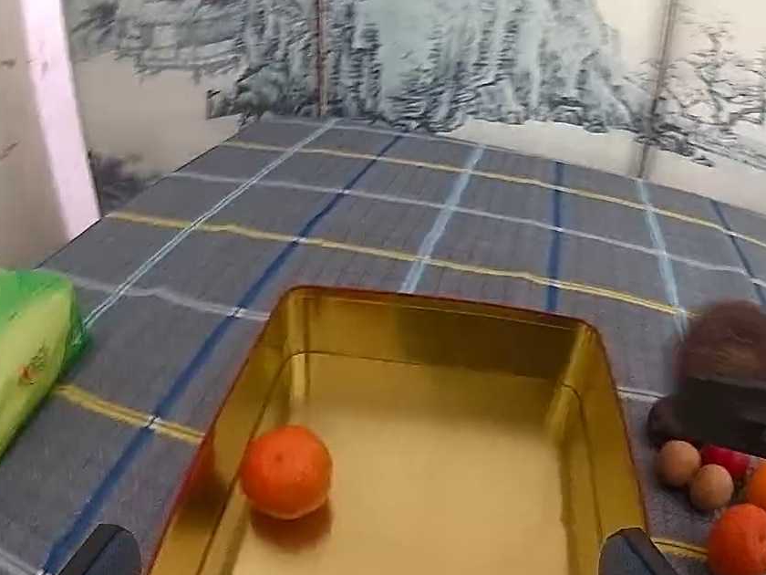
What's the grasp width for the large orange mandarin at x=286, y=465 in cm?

4.0cm

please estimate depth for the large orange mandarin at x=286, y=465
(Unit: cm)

23.2cm

